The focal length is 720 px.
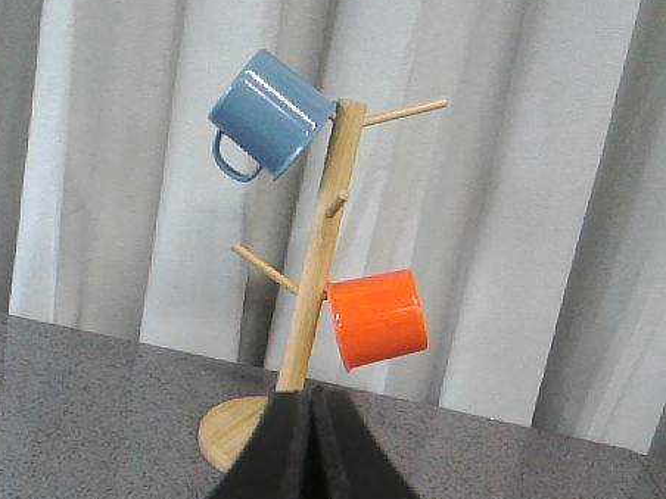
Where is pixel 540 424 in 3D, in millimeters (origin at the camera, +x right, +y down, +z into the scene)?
(213, 181, 756)

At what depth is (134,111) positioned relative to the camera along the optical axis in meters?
0.707

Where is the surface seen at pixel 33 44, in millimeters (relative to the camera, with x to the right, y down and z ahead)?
(-286, -195, 692)

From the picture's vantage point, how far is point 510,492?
0.611m

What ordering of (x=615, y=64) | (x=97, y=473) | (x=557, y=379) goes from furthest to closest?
(x=557, y=379) > (x=615, y=64) > (x=97, y=473)

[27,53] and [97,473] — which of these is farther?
[27,53]

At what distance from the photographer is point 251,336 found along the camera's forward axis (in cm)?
75.8

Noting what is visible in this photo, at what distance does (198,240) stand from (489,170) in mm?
287

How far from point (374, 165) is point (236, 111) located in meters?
0.198

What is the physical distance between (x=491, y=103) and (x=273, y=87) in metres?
0.273

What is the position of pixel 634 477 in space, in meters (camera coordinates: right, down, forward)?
(0.279, 0.212, 0.684)

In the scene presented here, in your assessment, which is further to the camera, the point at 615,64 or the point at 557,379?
the point at 557,379

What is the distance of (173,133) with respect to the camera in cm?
69.5

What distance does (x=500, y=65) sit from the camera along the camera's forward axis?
68.3 centimetres

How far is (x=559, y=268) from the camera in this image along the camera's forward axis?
0.685m

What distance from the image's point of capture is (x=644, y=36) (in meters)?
0.669

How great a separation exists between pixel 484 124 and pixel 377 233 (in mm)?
143

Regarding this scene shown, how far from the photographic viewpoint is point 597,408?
0.729m

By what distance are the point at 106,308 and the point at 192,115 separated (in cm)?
22.6

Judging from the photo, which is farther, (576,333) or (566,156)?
(576,333)

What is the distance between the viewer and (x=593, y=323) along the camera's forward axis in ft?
2.368

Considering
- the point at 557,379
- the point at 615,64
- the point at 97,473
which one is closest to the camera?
the point at 97,473

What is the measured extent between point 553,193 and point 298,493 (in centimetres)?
62.6
